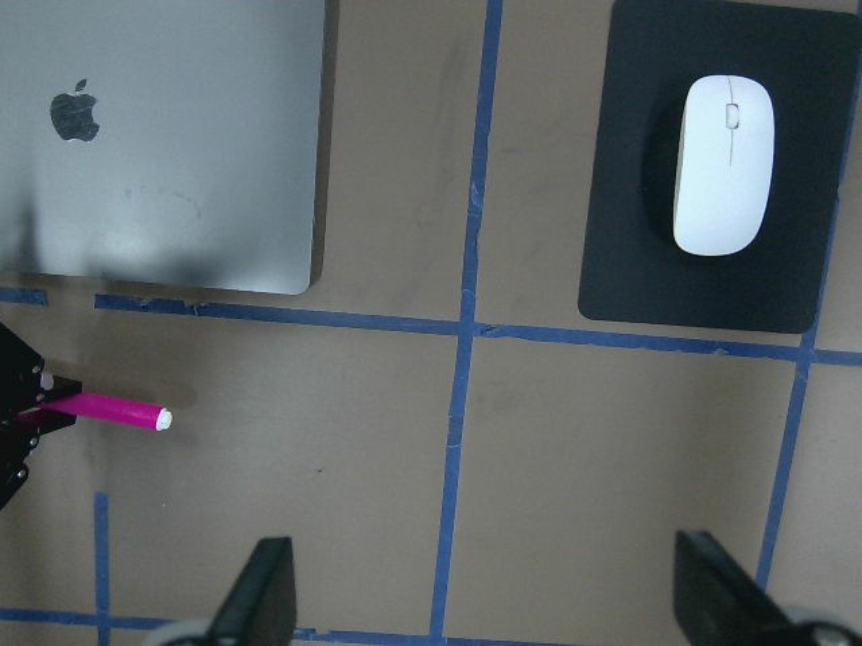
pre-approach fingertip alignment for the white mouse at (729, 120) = right 17 cm / up 16 cm
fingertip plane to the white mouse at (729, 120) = 24 cm
